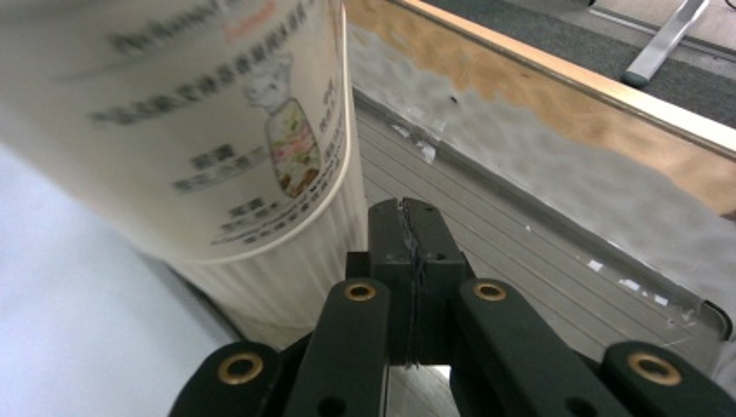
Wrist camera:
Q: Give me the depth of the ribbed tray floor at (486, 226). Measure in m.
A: About 0.202 metres from the camera.
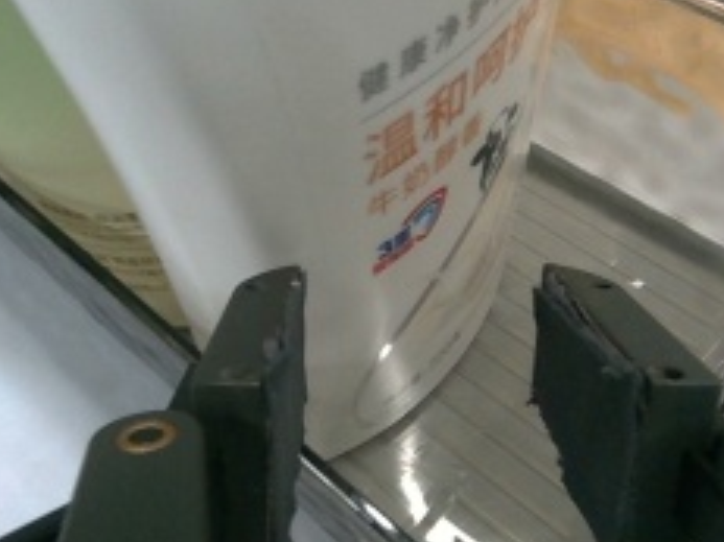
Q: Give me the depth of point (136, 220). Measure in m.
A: About 0.156 metres from the camera.
